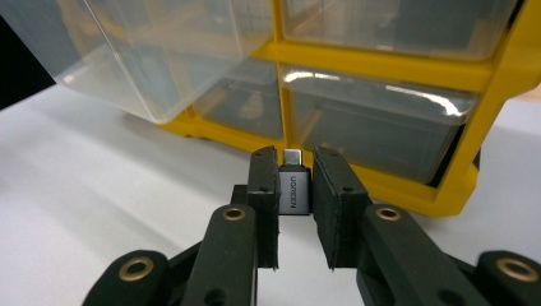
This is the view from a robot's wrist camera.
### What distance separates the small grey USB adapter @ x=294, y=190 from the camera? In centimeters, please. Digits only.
8.4

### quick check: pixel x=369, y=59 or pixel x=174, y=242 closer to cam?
pixel x=369, y=59

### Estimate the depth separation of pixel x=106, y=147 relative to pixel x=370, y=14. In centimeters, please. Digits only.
17.6

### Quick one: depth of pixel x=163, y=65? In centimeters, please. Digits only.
12.5

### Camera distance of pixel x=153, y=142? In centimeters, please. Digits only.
32.0

